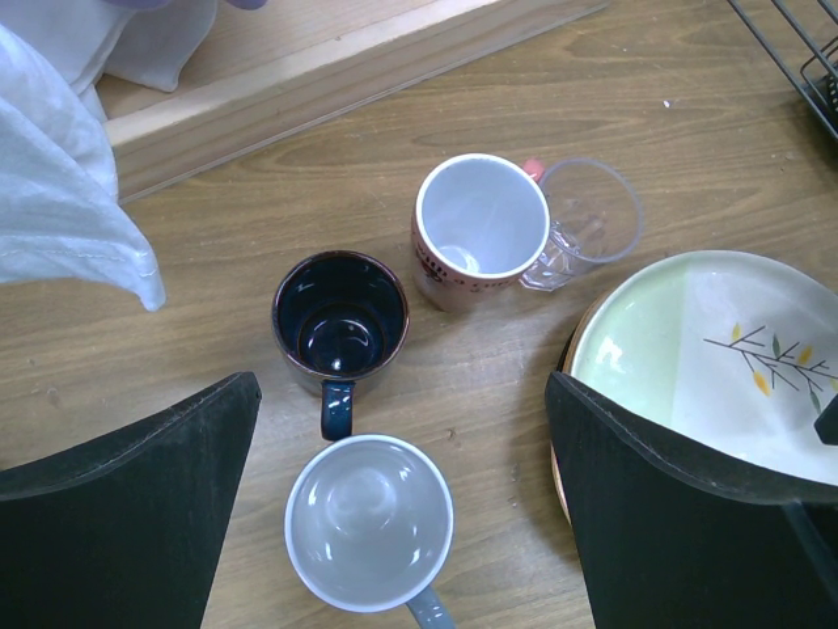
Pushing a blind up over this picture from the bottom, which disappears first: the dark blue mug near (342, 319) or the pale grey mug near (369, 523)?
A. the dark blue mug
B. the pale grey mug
B
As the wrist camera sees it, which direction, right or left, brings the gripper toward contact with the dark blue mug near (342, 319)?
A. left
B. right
A
